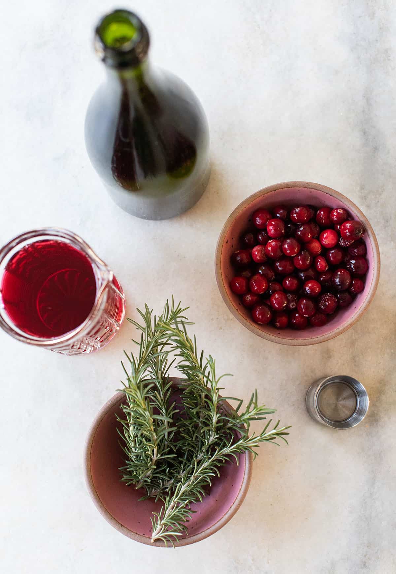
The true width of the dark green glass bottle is 77 millimetres.
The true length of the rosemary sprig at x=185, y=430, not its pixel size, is 157 millimetres.
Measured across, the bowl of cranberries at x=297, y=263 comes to 125 millimetres.
